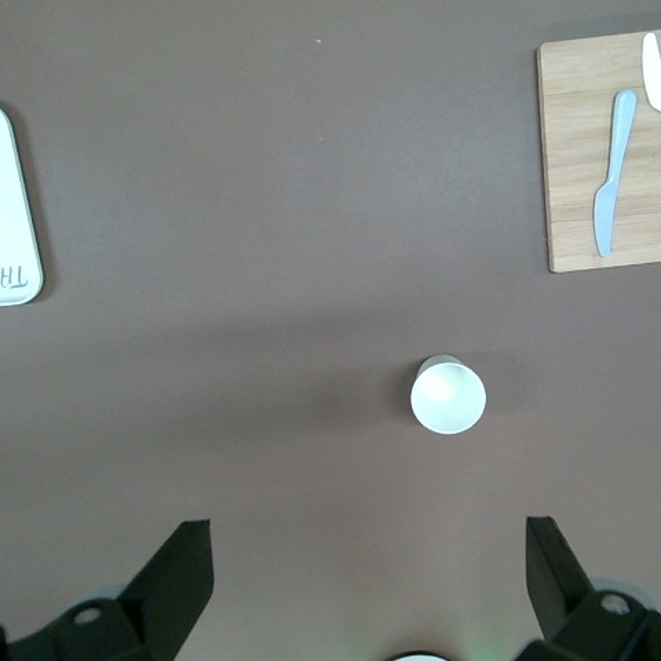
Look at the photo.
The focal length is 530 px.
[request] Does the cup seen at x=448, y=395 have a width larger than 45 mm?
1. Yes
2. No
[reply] 1
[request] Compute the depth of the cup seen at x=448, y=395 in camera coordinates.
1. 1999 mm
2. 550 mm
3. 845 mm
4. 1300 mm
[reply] 2
